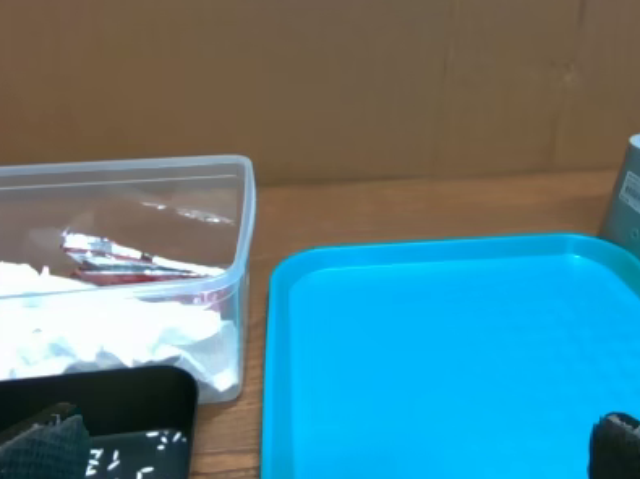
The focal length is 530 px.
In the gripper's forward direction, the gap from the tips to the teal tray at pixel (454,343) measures 23.1 centimetres.
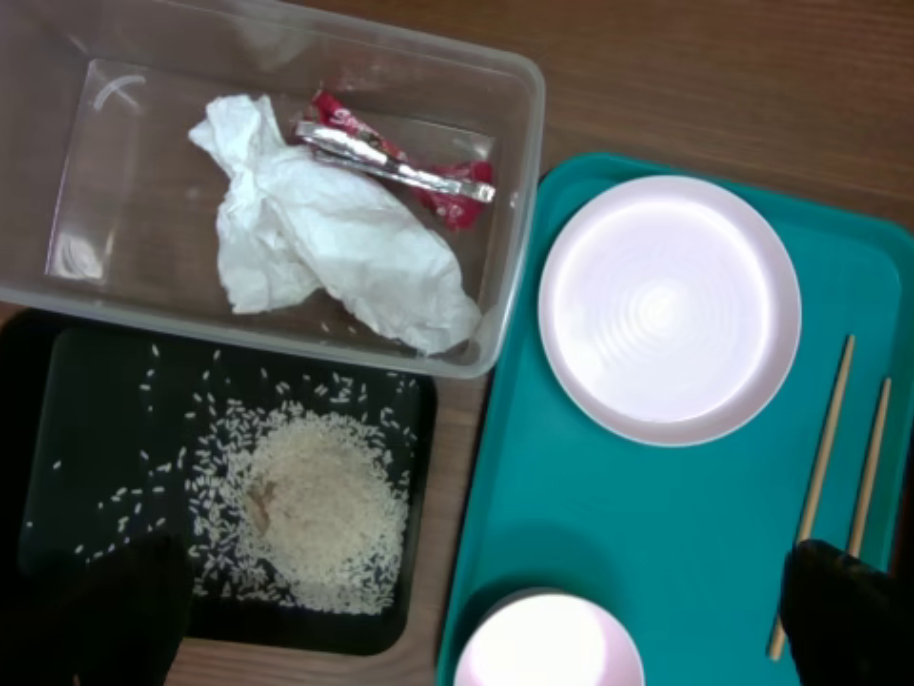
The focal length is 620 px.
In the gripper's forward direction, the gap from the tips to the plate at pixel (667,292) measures 34.5 centimetres.
